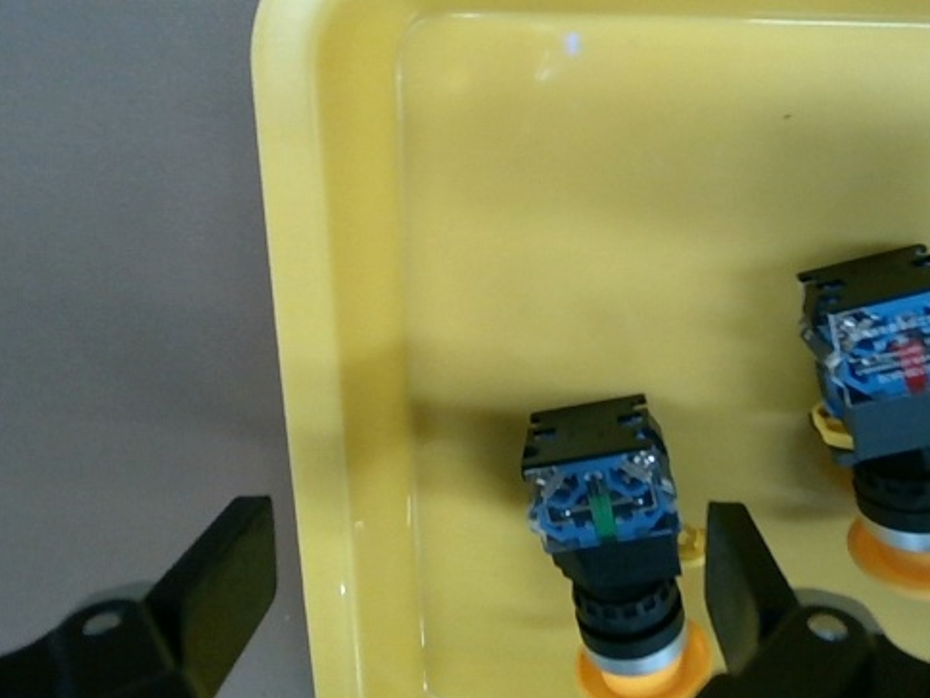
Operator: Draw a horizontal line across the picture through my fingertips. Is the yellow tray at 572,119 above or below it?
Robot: In the picture, the yellow tray at 572,119 is above the fingertips.
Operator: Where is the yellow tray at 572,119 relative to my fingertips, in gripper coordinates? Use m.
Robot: You'd move 0.018 m right, 0.089 m up and 0.028 m forward.
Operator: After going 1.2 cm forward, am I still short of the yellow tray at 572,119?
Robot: Yes.
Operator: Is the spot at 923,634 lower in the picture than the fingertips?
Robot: Yes.
